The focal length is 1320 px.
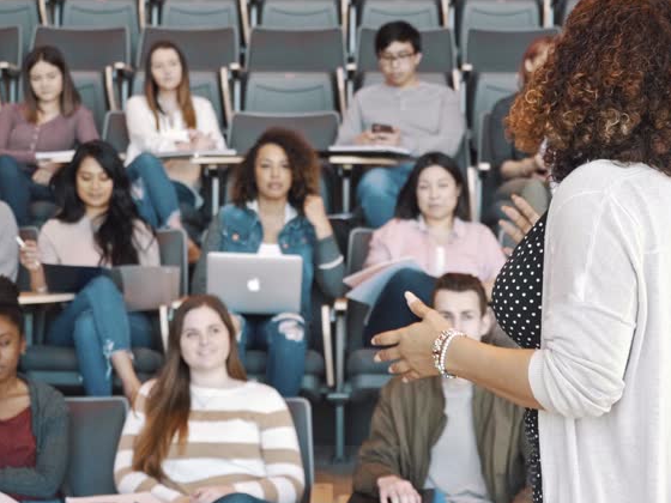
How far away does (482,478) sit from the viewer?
312cm

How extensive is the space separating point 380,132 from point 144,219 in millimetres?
1072

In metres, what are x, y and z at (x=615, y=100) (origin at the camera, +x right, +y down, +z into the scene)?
(0.32, -0.17, 1.52)

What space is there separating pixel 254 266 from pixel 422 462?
1065mm

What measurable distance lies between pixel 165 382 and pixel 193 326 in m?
0.16

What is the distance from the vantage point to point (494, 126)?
5.04m

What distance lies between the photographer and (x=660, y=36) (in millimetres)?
1516

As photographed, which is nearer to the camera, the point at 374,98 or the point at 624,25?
the point at 624,25

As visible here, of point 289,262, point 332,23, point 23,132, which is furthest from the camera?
point 332,23

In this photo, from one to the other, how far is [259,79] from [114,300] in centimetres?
203

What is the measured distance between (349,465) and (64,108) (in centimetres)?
200

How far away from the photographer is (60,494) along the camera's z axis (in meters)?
3.40

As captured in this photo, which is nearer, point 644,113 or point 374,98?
point 644,113

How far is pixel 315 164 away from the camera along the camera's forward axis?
4513mm

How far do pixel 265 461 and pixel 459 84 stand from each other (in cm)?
284

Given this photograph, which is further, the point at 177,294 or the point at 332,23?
the point at 332,23

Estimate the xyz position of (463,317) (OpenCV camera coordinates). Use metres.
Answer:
(0.33, 0.17, 3.37)

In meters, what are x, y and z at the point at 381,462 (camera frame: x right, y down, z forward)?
(0.11, 0.50, 3.09)

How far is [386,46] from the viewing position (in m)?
5.25

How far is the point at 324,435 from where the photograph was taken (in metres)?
4.39

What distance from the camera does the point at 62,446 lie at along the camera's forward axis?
3349 millimetres

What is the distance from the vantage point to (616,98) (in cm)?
152

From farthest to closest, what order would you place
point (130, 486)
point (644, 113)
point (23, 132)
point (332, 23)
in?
point (332, 23)
point (23, 132)
point (130, 486)
point (644, 113)
